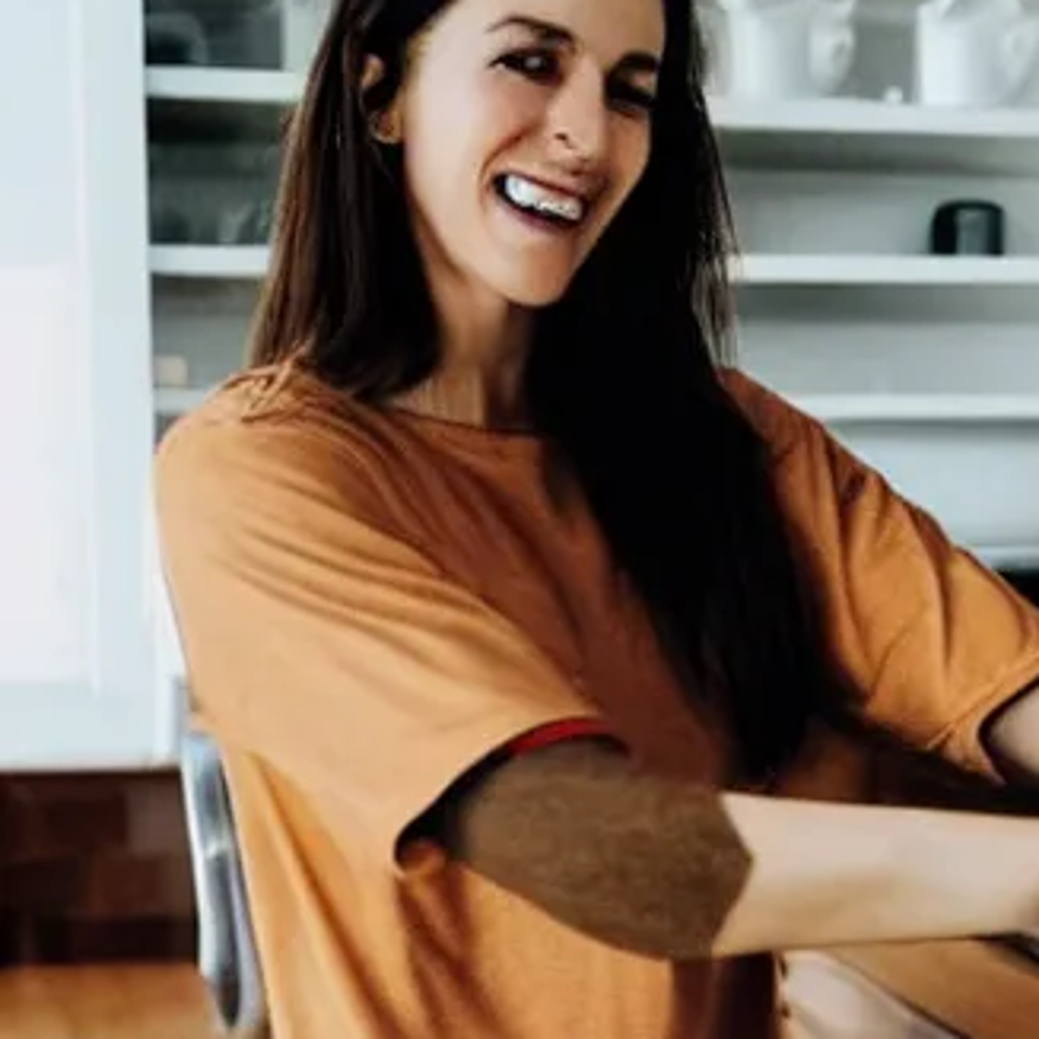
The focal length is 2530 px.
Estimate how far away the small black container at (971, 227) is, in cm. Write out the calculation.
Endpoints: (930, 227), (1004, 227)
Physical size ≈ 5.8 cm
Size in the image = 1004 − 930 = 74 px
Depth = focal length × physical size / size in the image = 2530 × 5.8 / 74 = 198.3 cm
